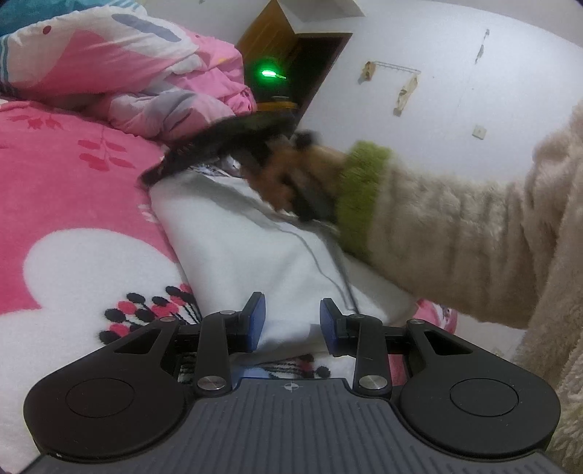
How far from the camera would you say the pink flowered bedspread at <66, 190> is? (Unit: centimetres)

17.0 cm

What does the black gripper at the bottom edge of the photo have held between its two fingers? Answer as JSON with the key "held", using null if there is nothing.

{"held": null}

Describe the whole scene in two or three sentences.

A white cloth item lies on a bed covered with a pink and white flowered bedspread, with more bedding piled at the back. A blurred arm and a dark device with a green light reach in from the right, and the black fingers of a gripper fill the bottom edge. Behind the bed are a pale wall and a brown wooden door or panel.

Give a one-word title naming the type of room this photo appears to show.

Bedroom

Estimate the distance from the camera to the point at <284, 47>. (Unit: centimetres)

229.3 cm

